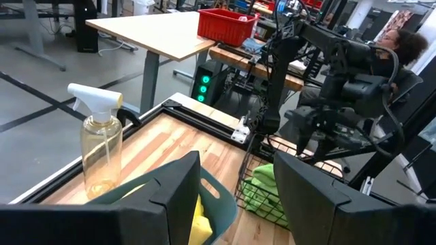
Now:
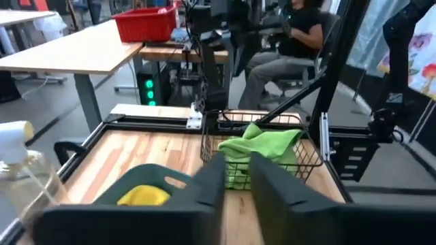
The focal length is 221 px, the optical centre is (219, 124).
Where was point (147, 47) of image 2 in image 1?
[218, 47]
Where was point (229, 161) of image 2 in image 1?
[260, 187]
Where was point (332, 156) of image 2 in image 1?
hidden
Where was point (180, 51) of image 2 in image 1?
[247, 61]
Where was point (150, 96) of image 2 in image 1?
[202, 91]
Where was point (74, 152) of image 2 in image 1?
[131, 122]
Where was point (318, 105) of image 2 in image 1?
[367, 168]
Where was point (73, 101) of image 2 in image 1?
[137, 70]
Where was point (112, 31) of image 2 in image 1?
[193, 23]
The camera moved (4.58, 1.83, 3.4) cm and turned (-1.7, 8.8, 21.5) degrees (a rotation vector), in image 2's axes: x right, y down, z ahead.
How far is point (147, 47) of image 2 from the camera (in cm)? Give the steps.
Match in image 1: (218, 47)
Lens distortion: small
Corrected for the turn = (218, 47) rotated by (1.7, -8.8, -21.5) degrees = (154, 50)
Shift in x = 154 - 147 = 7 px, too small to triangulate
Estimated depth ≈ 184.8 cm
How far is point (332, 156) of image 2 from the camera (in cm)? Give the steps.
Match in image 1: hidden, so can't triangulate
Estimated depth ≈ 80.7 cm
